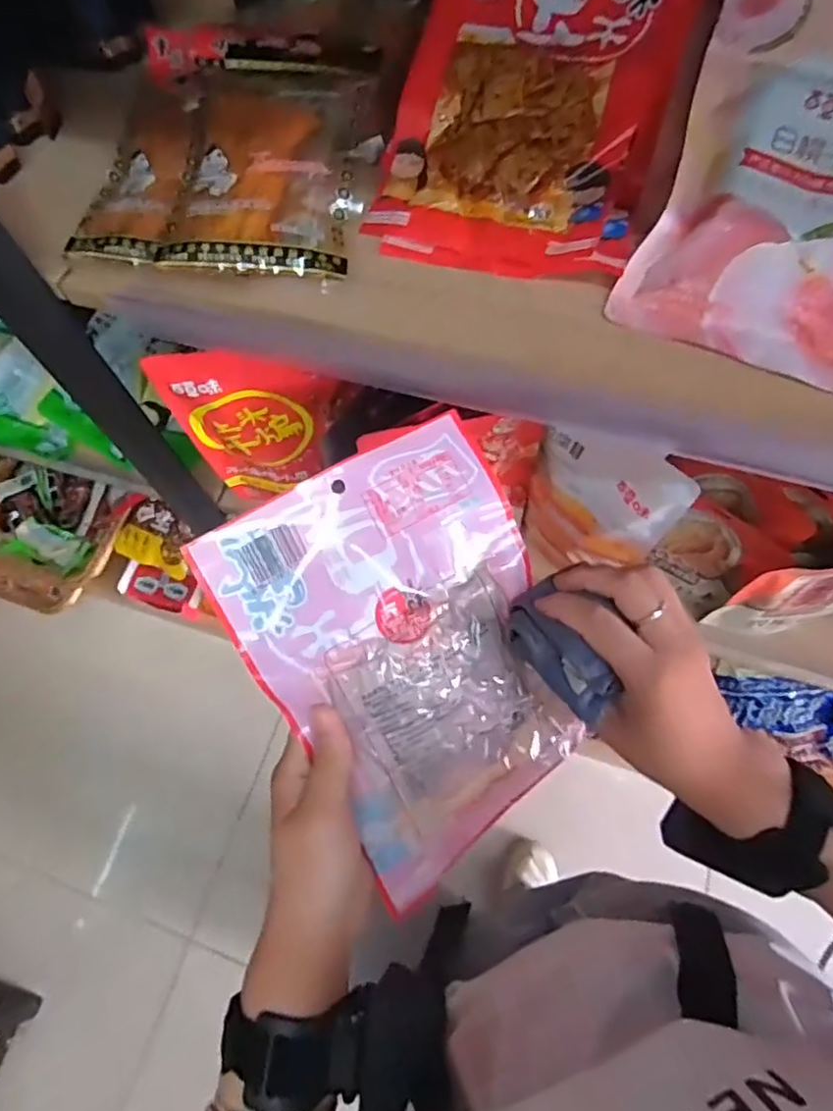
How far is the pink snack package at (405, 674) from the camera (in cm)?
36.2
